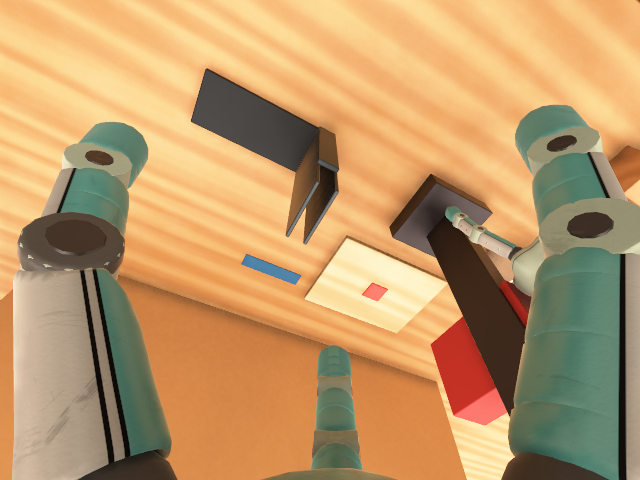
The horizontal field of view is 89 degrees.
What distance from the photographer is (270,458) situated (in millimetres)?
545

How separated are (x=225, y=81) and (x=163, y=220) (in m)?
0.278

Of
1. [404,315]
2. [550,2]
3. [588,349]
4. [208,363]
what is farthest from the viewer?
[404,315]

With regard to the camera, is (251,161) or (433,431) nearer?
(251,161)

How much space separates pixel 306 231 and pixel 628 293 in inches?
13.48

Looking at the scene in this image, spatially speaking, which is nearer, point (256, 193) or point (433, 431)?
point (256, 193)

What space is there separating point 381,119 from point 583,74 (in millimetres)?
279

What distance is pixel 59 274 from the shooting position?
0.060m

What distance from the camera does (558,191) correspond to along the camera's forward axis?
0.077m

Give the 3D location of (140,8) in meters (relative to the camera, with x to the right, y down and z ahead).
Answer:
(-0.226, -0.291, 0.406)

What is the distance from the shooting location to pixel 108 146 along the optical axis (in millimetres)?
95

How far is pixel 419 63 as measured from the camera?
44.0 centimetres

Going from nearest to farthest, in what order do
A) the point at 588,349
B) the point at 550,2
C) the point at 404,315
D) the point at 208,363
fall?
the point at 588,349 < the point at 550,2 < the point at 208,363 < the point at 404,315

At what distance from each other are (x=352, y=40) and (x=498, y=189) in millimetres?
338

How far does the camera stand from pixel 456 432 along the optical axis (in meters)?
1.054

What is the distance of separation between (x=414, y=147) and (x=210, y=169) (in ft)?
1.083

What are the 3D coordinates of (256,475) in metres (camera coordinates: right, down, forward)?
(-0.102, 0.377, 0.517)

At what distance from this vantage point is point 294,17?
0.411 metres

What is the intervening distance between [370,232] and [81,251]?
554 mm

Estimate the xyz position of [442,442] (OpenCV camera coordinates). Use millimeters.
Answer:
(280, 464, 740)

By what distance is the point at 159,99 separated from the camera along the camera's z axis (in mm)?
468

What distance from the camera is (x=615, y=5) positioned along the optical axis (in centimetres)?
40.2
